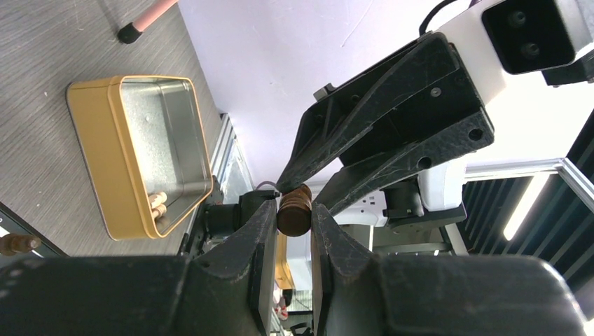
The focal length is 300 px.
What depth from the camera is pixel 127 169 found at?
12.46 inches

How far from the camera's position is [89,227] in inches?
12.39

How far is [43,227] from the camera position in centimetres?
26.5

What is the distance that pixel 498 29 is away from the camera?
16.8 centimetres

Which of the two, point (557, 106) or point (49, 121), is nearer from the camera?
point (49, 121)

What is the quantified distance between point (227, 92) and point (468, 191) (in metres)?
4.04

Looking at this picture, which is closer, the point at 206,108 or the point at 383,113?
the point at 383,113

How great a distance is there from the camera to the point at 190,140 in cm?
48.7

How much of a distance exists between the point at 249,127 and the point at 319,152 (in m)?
0.67

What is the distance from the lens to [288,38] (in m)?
0.65

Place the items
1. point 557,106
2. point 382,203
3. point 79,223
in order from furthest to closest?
point 557,106
point 382,203
point 79,223

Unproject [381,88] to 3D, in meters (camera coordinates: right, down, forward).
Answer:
(0.048, -0.045, 0.171)

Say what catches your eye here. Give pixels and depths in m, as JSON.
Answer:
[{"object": "gold-rimmed tin", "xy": [91, 140], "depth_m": 0.310}]

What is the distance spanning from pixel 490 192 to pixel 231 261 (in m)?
4.07

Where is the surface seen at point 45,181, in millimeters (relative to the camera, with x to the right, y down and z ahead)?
(-227, 12, 271)

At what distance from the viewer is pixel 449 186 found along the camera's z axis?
0.42 m

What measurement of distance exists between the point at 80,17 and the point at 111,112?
125mm

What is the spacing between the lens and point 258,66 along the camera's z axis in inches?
27.14
